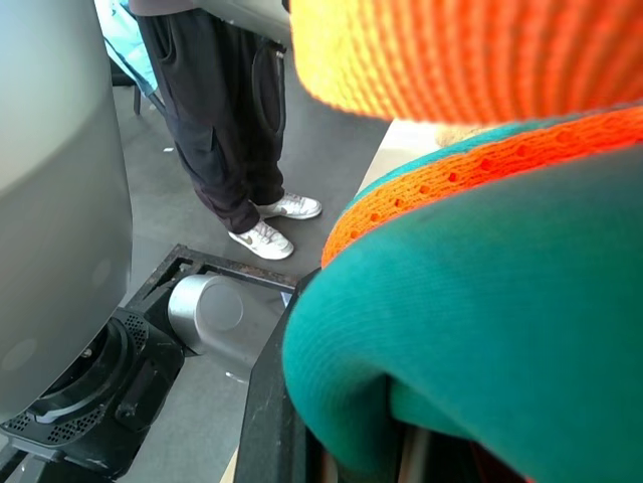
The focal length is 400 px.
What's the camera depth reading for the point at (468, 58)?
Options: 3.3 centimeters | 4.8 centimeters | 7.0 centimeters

4.8 centimeters

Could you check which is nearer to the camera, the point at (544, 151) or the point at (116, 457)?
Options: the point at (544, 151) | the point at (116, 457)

the point at (544, 151)

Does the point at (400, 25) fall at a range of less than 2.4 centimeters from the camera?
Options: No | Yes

No

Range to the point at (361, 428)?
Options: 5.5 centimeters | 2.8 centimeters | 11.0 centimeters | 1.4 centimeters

5.5 centimeters

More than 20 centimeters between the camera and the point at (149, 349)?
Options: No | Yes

Yes

